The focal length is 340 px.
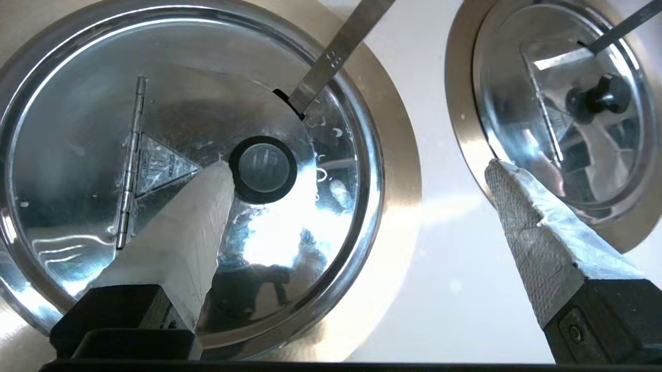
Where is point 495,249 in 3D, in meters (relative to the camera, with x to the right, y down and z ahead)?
(0.146, 0.053, 0.296)

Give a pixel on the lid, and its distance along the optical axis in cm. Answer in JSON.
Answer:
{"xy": [77, 128], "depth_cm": 20.7}

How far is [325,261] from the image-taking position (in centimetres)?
24.2

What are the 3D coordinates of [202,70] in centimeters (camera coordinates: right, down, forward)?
(-9.2, -8.5, 23.8)

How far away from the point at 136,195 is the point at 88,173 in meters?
0.03

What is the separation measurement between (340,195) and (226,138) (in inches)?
3.61

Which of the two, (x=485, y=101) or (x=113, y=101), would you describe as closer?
(x=113, y=101)

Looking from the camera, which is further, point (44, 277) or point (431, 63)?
point (431, 63)

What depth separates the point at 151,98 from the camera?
0.733 ft

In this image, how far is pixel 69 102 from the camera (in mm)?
207

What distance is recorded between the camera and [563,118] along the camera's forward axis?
330 mm

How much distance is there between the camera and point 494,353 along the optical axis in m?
0.27

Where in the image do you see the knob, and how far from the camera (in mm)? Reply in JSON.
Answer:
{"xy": [262, 169], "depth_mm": 217}

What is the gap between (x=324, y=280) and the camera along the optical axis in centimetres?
24.0

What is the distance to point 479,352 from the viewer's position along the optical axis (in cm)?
27.1

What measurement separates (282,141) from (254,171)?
1.64 inches

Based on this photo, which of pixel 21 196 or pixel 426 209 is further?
pixel 426 209

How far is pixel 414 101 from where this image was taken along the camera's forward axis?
295mm

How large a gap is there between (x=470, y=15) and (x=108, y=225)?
0.35m
